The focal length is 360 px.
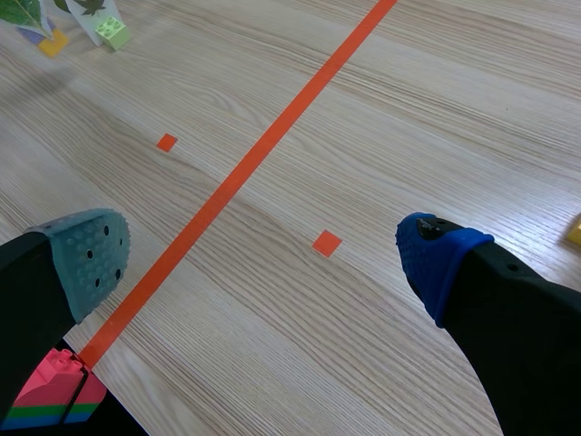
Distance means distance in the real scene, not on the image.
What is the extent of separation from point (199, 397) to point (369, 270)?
173 millimetres

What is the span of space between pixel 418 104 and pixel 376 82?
5.3 centimetres

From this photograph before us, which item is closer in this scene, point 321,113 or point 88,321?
point 88,321

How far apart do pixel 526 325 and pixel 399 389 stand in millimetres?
223

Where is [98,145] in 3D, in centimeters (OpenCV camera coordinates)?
(-23.3, -8.3, 41.6)

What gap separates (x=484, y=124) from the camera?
33.9cm

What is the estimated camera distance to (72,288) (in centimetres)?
9.2

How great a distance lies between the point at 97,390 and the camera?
1.036 feet

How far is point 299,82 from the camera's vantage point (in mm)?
402

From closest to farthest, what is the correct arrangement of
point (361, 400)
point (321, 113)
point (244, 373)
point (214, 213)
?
point (361, 400)
point (244, 373)
point (214, 213)
point (321, 113)

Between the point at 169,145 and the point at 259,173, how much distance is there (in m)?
0.12

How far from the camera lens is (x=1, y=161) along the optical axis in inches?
17.11

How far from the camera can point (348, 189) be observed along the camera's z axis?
1.103 feet

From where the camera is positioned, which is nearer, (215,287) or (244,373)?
(244,373)

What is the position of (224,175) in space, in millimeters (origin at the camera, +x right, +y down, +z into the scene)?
(-73, -42, 366)

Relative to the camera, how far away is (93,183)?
0.39 meters

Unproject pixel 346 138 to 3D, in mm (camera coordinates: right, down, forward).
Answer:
(51, -79, 360)

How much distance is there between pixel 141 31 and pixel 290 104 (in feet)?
0.89

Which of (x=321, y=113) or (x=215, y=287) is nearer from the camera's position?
(x=215, y=287)

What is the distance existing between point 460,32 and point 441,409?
14.94 inches

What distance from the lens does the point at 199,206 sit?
0.36 m

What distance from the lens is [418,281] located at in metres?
0.10

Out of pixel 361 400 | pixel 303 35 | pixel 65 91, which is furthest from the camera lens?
pixel 65 91
